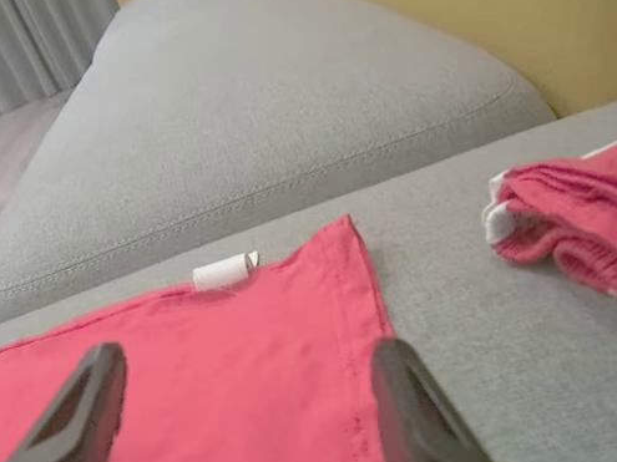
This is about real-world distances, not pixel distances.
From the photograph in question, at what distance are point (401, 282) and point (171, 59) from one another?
73.4 centimetres

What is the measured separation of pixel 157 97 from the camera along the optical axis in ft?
2.337

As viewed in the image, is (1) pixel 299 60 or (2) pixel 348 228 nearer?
(2) pixel 348 228

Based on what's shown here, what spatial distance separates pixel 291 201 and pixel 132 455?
0.328 meters

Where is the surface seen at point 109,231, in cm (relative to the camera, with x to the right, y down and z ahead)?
(-16.9, -0.1, 51.0)

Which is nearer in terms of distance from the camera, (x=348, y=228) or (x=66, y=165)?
(x=348, y=228)

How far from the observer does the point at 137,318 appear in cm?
27.6

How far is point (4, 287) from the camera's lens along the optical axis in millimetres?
506

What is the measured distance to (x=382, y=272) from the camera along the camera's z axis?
0.264m

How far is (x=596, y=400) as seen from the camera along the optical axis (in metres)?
0.176

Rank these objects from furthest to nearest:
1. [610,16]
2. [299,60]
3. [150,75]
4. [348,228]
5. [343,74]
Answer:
[150,75] > [299,60] > [343,74] > [610,16] > [348,228]

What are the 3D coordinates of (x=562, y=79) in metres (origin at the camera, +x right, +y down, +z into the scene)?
(0.207, -0.123, 0.550)

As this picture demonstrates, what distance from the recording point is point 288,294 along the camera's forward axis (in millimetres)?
259

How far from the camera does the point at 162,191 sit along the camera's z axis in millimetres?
525

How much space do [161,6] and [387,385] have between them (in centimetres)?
169.2

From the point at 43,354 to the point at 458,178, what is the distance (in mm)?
229

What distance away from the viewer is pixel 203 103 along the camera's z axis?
2.099ft

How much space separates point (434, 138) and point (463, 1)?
259mm

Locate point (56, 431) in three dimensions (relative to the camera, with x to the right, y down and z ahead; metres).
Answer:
(-0.035, 0.028, 0.080)

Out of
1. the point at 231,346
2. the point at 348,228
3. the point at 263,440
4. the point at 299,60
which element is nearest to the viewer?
the point at 263,440

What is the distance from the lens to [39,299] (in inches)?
19.57

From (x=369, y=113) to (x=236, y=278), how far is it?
0.962 feet

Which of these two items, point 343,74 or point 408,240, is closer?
point 408,240
